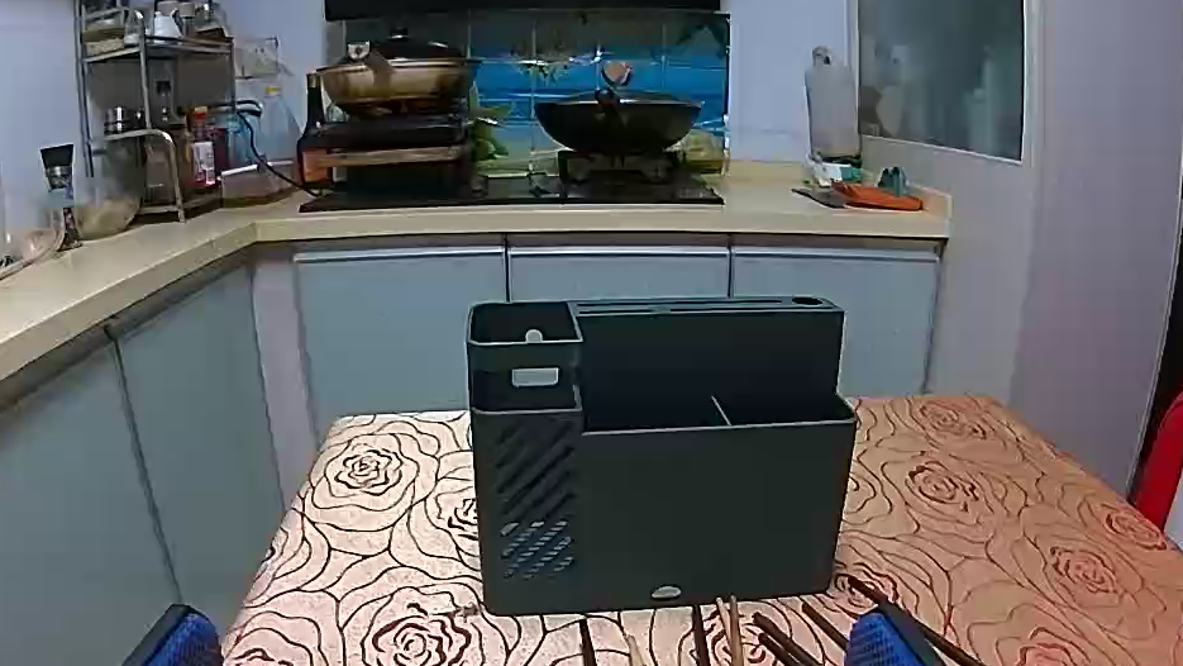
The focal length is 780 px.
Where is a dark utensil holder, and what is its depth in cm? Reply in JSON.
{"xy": [658, 453], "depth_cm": 39.8}
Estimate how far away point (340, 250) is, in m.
1.259
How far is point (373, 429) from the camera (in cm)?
68.6
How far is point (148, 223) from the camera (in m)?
1.358
